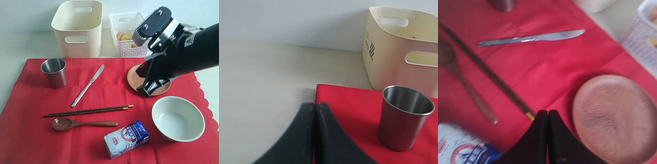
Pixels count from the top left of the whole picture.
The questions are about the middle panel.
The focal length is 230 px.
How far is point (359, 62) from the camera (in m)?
0.645
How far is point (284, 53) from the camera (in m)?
0.650
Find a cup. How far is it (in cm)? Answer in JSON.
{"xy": [402, 120], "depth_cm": 33.0}
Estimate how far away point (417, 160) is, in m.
0.348
